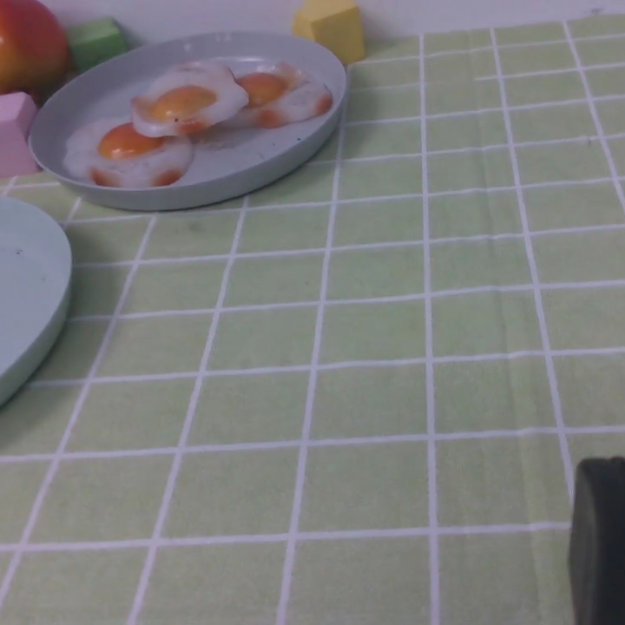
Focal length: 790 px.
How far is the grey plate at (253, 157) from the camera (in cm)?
46.9
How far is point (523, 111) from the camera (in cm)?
46.6
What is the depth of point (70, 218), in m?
0.437
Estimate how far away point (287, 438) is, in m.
0.305
